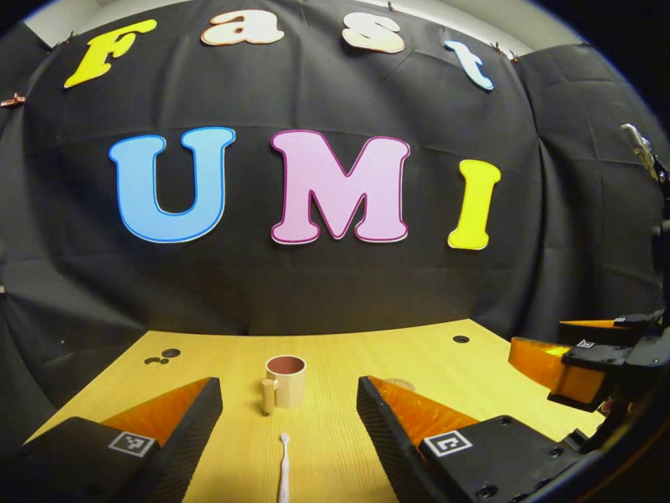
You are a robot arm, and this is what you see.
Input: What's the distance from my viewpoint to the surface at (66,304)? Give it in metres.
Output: The surface at (66,304) sits about 0.456 m away.
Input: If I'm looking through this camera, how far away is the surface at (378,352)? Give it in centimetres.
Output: 67.5 cm.
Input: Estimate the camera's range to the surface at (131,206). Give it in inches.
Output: I'd say 20.6 in.
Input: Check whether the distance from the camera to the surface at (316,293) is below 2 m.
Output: Yes
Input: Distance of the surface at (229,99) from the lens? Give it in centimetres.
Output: It's roughly 53.7 cm from the lens.
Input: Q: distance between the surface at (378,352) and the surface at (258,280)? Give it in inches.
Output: Just about 15.3 in.
